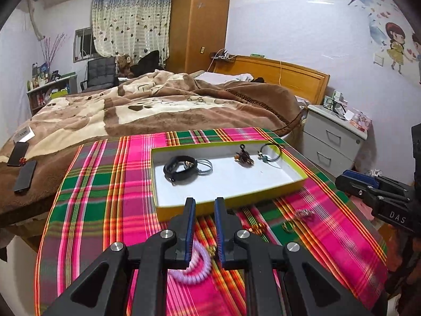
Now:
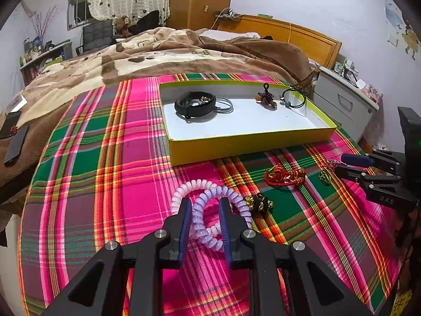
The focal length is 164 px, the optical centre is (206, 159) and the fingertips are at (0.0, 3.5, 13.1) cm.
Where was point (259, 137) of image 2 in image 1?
[230, 200]
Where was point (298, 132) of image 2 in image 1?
[267, 191]
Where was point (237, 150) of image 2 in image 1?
[210, 210]
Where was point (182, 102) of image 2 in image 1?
[169, 167]
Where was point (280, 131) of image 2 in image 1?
[249, 194]
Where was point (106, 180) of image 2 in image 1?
[111, 228]
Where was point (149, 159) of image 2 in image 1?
[142, 214]
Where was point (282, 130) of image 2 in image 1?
[251, 192]
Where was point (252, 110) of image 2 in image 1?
[230, 169]
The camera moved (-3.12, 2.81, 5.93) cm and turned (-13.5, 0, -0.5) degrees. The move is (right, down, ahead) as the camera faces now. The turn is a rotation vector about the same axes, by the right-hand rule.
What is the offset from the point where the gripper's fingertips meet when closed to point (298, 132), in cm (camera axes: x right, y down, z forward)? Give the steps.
Same point in image 1: (267, 191)
Lens distortion: too large to triangulate
Depth ≈ 18.6 cm
Right of the camera ≈ 11.9 cm
Down from the camera ≈ -3.6 cm
Offset = (right, down, depth) − fingertips = (11.9, -3.6, 18.6) − (0.0, 3.5, 13.1) = (11.9, -7.1, 5.5) cm
If I closed now, would that point be between the fingertips? no
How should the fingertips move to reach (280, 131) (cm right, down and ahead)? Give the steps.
Same point in image 1: (249, 194)
Lens distortion: too large to triangulate
Depth ≈ 17.4 cm
Right of the camera ≈ 8.5 cm
Down from the camera ≈ -3.2 cm
Offset = (right, down, depth) − fingertips = (8.5, -3.2, 17.4) − (0.0, 3.5, 13.1) = (8.5, -6.7, 4.3) cm
If I closed now, would that point be between the fingertips? no
